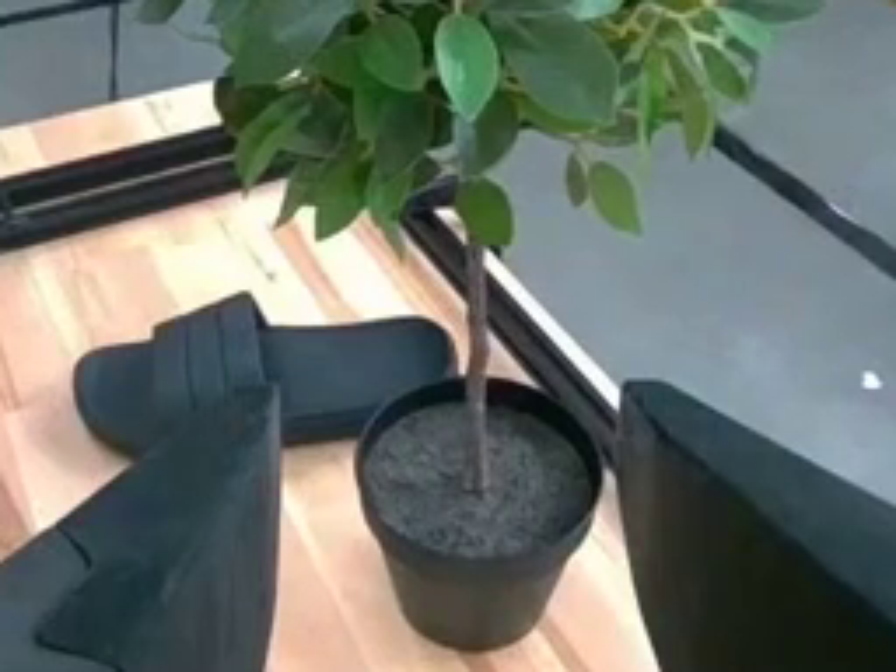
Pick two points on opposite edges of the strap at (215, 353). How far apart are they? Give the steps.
True size ≈ 7.3 cm
Edges: (150, 379), (261, 336)
Size in the image = sqrt((261 - 150)^2 + (379 - 336)^2) = 119 px
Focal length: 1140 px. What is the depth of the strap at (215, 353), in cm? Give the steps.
Depth = focal length * true size / size in the image = 1140 * 7.3 / 119 = 69.9 cm
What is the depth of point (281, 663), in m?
0.600
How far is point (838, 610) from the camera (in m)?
0.066
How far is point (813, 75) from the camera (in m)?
3.100
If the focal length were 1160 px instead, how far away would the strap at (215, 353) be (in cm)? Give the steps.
Depth = focal length * true size / size in the image = 1160 * 7.3 / 119 = 71.2 cm
